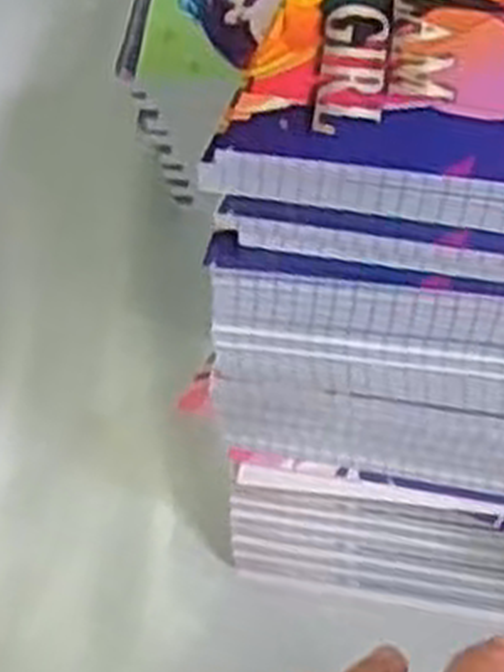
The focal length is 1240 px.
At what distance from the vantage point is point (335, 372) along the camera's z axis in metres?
0.424

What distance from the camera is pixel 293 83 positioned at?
0.403m

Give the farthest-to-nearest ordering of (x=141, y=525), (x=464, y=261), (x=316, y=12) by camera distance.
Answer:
(x=141, y=525)
(x=316, y=12)
(x=464, y=261)

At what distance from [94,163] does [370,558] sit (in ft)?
0.976

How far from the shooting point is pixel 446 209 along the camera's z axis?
371mm

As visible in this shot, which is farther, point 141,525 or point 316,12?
point 141,525

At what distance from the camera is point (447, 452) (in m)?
0.445

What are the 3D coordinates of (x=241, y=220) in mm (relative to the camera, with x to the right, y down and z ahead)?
(-4, -36, 389)

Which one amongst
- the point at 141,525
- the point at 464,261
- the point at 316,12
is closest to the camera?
the point at 464,261

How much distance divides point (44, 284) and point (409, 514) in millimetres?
220

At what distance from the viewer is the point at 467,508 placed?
0.463 meters

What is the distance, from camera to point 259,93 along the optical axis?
402 mm

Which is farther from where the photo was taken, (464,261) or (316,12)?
(316,12)

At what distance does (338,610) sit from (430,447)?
95mm

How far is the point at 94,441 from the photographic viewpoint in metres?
0.567

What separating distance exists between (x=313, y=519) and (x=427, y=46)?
0.187 metres

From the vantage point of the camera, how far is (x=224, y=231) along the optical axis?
1.282 feet

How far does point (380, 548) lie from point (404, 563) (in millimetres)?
11

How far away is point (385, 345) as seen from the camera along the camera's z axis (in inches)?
16.05

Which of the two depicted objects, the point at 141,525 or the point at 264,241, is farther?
the point at 141,525

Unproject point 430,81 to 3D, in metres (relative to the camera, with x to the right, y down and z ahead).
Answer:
(0.057, -0.082, 0.403)

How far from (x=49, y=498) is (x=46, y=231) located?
161 mm

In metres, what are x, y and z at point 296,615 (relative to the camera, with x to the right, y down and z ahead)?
(0.018, 0.113, 0.500)
